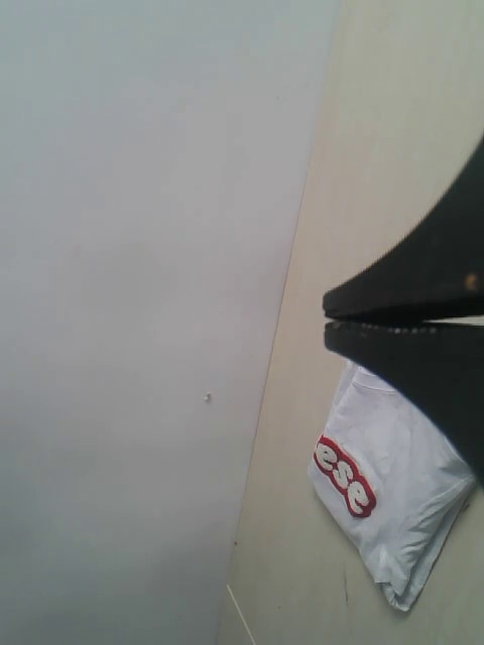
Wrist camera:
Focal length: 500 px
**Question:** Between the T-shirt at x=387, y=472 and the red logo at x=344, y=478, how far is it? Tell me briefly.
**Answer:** approx 0.077 m

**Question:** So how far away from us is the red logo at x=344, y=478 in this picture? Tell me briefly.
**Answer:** Its depth is about 0.701 m.

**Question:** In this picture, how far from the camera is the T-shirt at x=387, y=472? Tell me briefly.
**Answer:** The depth is 0.641 m.

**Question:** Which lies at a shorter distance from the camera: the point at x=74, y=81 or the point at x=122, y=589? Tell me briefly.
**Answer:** Looks like the point at x=74, y=81.

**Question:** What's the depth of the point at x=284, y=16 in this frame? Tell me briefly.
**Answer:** About 0.725 m from the camera.

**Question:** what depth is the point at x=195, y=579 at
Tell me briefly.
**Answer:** Somewhere near 1.039 m.

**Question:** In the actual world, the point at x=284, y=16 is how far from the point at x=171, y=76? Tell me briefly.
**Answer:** Approximately 0.198 m.

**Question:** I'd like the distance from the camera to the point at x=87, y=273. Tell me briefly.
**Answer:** Estimated at 0.711 m.

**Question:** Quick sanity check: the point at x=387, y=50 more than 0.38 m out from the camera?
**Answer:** Yes.

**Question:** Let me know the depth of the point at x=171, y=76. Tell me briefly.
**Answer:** It's 0.676 m away.

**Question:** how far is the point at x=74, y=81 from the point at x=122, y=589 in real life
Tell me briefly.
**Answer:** That's roughly 0.868 m.

